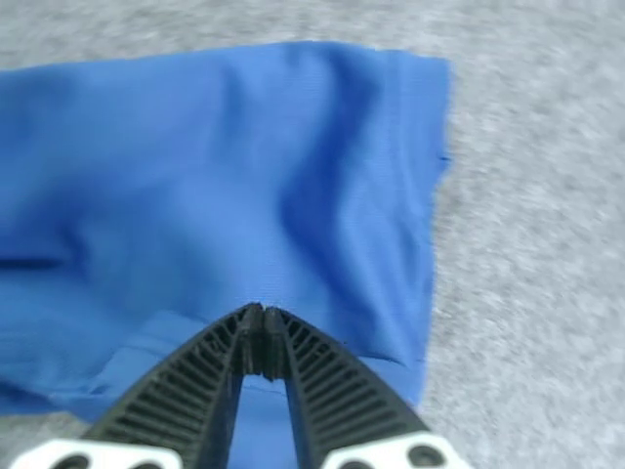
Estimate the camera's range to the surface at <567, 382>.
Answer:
18.6 cm
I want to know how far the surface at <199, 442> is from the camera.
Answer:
8.0 cm
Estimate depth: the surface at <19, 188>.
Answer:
18.6 cm
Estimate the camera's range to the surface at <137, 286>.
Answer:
18.7 cm
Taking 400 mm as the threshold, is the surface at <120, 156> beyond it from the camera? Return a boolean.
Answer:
False
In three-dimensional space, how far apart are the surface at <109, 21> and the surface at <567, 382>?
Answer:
25.7 cm
